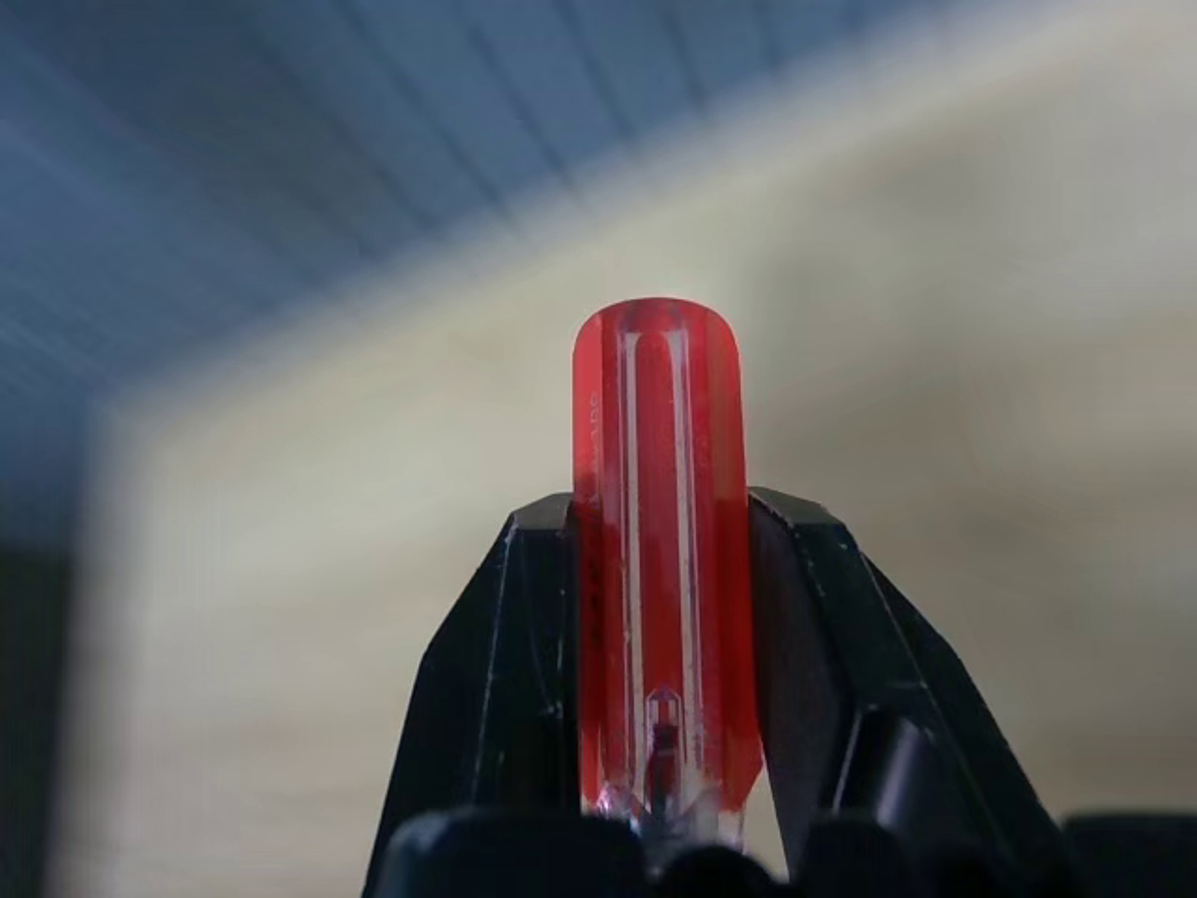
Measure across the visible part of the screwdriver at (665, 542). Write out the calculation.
Physical span ≈ 6.7 cm
Edges: (659, 298), (673, 827)
Span in the image = sqrt((673 - 659)^2 + (827 - 298)^2) = 529 px
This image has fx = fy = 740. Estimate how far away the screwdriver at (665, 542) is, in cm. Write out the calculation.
Depth = focal length * physical span / span in the image = 740 * 6.7 / 529 = 9.4 cm
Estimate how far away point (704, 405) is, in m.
0.097
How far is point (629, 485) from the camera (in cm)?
9.4
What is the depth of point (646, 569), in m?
0.091
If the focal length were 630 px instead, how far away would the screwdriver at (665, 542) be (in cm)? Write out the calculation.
Depth = focal length * physical span / span in the image = 630 * 6.7 / 529 = 8.0 cm
